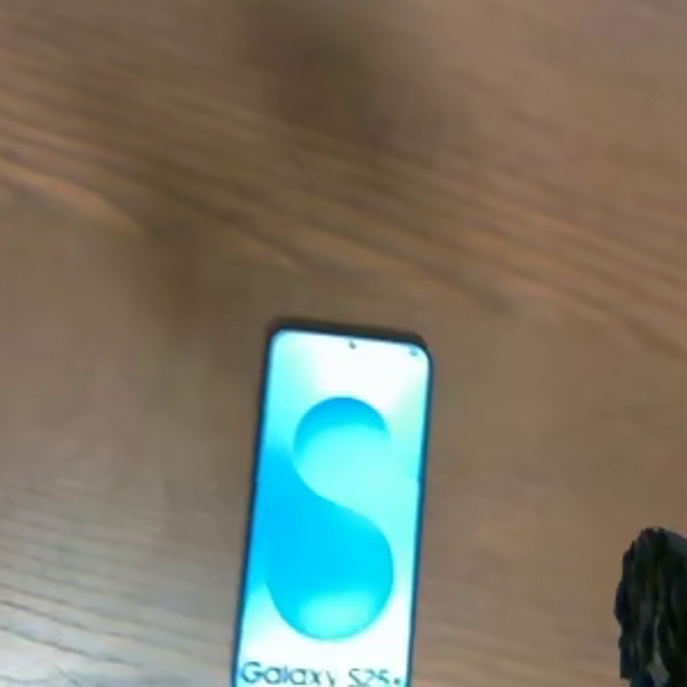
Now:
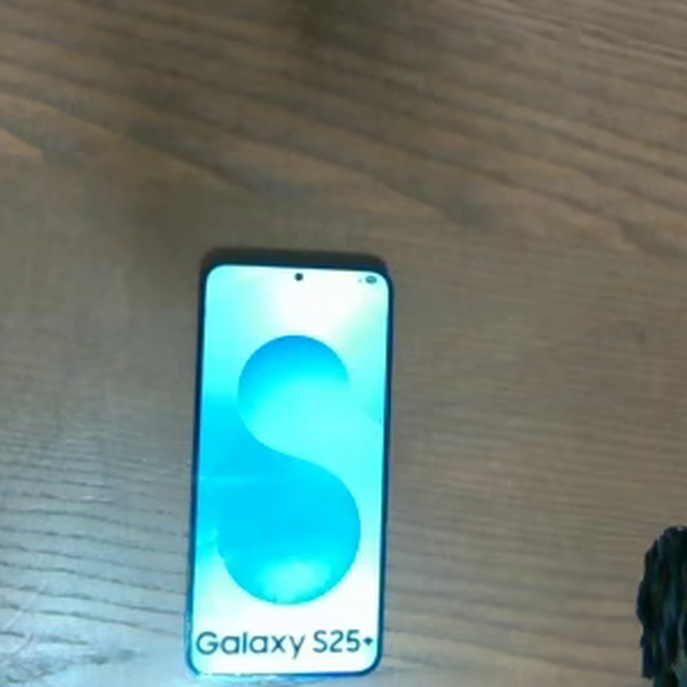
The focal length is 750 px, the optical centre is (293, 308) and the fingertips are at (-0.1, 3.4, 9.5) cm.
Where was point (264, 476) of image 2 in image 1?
[313, 521]
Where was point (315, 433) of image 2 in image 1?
[359, 485]
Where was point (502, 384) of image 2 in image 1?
[521, 455]
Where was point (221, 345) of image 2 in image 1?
[282, 401]
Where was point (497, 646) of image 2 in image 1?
out of view
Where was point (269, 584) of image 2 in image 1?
[312, 621]
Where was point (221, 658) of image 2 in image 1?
out of view
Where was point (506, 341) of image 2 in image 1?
[526, 416]
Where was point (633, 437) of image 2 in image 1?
[637, 512]
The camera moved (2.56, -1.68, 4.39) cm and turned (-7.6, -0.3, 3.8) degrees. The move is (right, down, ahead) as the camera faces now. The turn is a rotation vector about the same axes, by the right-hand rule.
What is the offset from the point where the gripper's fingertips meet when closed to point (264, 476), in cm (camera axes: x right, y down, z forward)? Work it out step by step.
Match in image 1: (313, 521)
Lens distortion: small
With the camera's turn undone = (313, 521) rotated by (7.6, 0.3, -3.8) degrees = (327, 415)
Shift in x = 327 − 264 = 63 px
Pixels from centre = 327 − 293 = 34 px
Depth = (focal length × move right − pixels from centre × move ahead) / shift = (750 × 2.56 − 34 × 4.39) / 63 = (1920 − 149.26) / 63 = 1770.74 / 63 = 28.1 cm
Right of the camera = (x − centre x) × depth / focal length = (264 − 293) × 28.1 / 750 = -1.1 cm
Down from the camera = (y − centre y) × depth / focal length = (476 − 308) × 28.1 / 750 = 6.3 cm
From the fingertips = (right, down, depth) − fingertips = (-1.1, 6.3, 28.1) − (-0.1, 3.4, 9.5) = (-1.0, 2.9, 18.6) cm
Between the fingers? no
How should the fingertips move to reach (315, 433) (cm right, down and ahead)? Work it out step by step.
Match in image 1: (359, 485)
Lens distortion: small
With the camera's turn undone = (359, 485) rotated by (7.6, 0.3, -3.8) degrees = (370, 378)
Shift in x = 370 − 315 = 55 px
Pixels from centre = 370 − 293 = 77 px
Depth = (focal length × move right − pixels from centre × move ahead) / shift = (750 × 2.56 − 77 × 4.39) / 55 = (1920 − 338.03) / 55 = 1581.97 / 55 = 28.8 cm
Right of the camera = (x − centre x) × depth / focal length = (315 − 293) × 28.8 / 750 = 0.8 cm
Down from the camera = (y − centre y) × depth / focal length = (433 − 308) × 28.8 / 750 = 4.8 cm
From the fingertips = (right, down, depth) − fingertips = (0.8, 4.8, 28.8) − (-0.1, 3.4, 9.5) = (0.9, 1.4, 19.3) cm
Between the fingers? no
